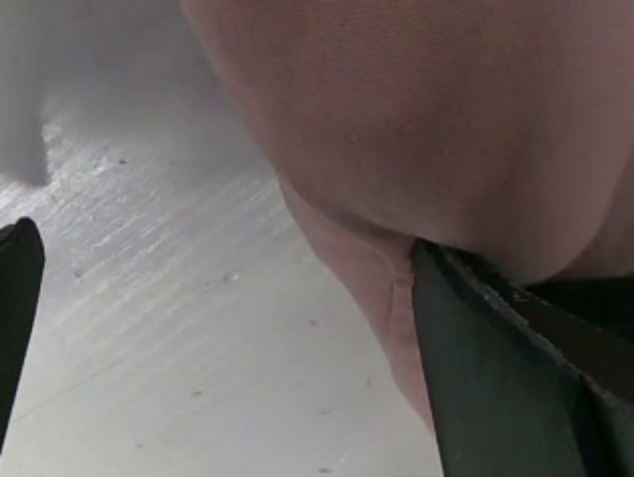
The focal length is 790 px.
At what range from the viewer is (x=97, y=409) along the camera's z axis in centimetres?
19.8

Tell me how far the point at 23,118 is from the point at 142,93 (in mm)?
24

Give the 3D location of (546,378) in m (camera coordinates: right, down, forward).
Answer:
(0.024, 0.015, 0.087)

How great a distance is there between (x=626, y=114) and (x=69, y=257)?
4.51 inches

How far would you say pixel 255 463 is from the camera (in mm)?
224

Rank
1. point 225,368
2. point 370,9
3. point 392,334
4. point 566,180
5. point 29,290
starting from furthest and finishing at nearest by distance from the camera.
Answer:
point 225,368 → point 392,334 → point 29,290 → point 566,180 → point 370,9

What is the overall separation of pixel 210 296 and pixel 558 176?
0.309 feet

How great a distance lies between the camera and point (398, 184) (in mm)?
118

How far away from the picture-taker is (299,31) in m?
0.102

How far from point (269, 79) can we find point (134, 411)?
12.1cm

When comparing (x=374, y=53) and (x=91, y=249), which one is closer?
(x=374, y=53)

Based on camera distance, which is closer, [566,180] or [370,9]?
[370,9]

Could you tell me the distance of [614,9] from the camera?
0.106 metres

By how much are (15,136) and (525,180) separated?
9.7 cm

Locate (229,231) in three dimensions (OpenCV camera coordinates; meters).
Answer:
(-0.020, -0.002, 0.178)

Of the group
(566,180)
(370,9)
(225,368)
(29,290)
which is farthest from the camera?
(225,368)

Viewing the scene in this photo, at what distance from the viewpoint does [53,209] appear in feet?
0.534

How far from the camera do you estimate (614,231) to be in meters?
0.132

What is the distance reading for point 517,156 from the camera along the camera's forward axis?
0.376 feet

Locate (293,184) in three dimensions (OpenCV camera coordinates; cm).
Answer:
(-0.4, -0.9, 12.5)

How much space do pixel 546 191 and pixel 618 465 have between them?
0.056m

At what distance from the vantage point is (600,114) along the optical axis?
0.115 metres

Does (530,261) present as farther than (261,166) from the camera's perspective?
No
